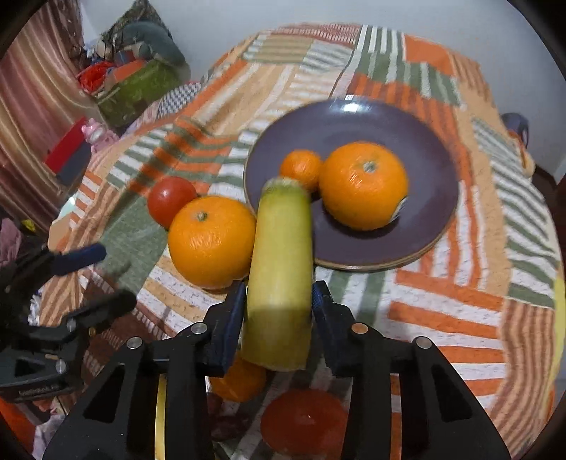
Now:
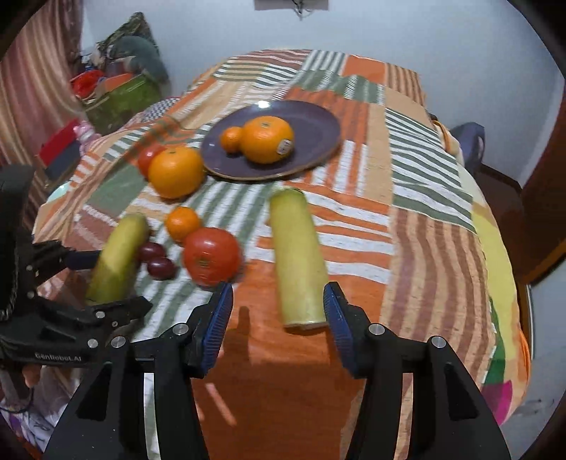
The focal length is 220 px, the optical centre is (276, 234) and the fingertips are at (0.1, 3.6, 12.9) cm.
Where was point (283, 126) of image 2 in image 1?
[397, 171]
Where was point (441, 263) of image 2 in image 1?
[531, 369]
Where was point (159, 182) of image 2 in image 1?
[188, 264]
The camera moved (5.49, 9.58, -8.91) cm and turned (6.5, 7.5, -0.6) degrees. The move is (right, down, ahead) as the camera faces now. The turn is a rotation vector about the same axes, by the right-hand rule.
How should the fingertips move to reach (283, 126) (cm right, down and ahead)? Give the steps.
Same point in image 1: (397, 171)
Lens distortion: too large to triangulate
Depth ~ 22.5 cm
Right of the camera ~ 0.7 cm
Down from the camera ~ -12.2 cm
Offset = (right, down, depth) - fingertips = (0.7, -12.2, 22.5) - (0.1, 3.6, 12.9) = (0.6, -15.8, 9.6) cm
Would the fingertips close on that exact spot? no
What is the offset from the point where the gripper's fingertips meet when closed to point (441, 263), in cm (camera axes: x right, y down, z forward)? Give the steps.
Same point in image 1: (531, 369)
Lens distortion: too large to triangulate
Depth ~ 15.5 cm
Right of the camera ~ 14.9 cm
Down from the camera ~ 2.6 cm
Offset = (right, down, depth) - fingertips = (14.9, 2.6, 15.5) - (0.1, 3.6, 12.9) = (14.8, -1.0, 2.6) cm
Would the fingertips close on that exact spot? no
